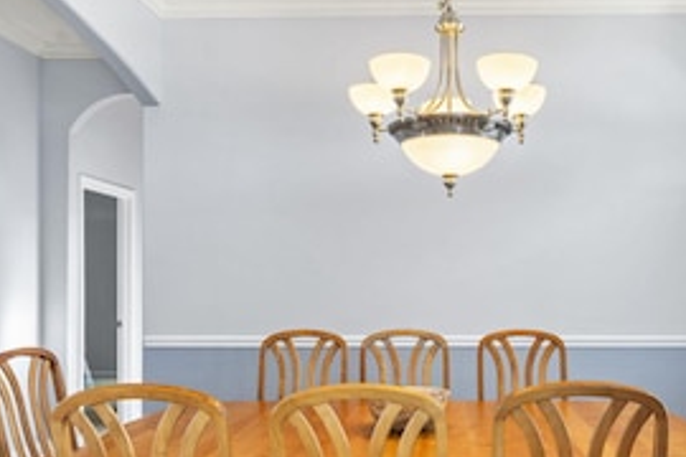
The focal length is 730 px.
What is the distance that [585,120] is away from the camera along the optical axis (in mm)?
4064

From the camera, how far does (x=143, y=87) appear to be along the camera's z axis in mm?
4307

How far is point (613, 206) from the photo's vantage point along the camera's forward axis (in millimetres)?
4015

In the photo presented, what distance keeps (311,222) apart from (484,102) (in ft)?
3.93

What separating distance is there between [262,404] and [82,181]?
9.86 ft

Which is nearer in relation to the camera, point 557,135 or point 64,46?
point 557,135

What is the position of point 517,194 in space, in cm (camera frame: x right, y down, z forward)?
(101, -19, 410)

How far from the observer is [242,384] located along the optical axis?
4310 mm

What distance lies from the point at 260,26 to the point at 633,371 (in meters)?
2.93

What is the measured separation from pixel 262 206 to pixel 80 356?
1.87 metres

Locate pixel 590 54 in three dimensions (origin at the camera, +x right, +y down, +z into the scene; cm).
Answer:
(143, -99, 408)

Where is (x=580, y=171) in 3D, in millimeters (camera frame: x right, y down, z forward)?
(1373, -325, 4056)

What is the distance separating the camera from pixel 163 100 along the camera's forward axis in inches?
177

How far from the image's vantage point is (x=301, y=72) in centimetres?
435

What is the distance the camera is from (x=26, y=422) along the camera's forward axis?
7.91 feet

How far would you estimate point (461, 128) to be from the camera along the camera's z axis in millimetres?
2324

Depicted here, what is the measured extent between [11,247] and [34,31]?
4.47 feet

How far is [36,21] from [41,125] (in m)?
0.74

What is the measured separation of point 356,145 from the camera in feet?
14.0

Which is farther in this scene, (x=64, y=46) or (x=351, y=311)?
(x=64, y=46)
